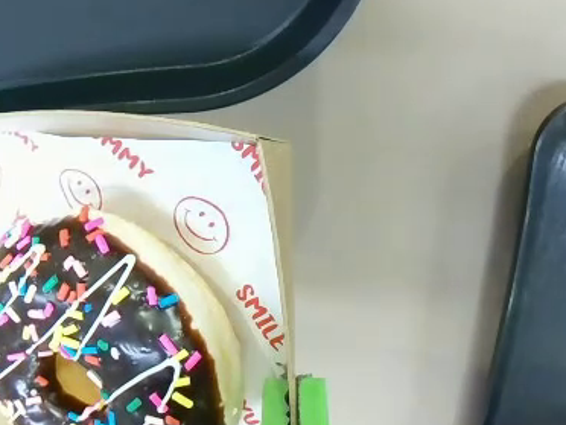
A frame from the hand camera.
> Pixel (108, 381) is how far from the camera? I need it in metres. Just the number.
0.142
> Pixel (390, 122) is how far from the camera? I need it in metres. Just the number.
0.272
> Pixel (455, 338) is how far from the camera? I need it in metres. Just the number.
0.305
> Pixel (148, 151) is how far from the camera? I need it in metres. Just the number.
0.132
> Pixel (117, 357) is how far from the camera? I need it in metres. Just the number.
0.139
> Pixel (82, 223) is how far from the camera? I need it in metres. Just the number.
0.140
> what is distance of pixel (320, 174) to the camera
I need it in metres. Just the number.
0.287
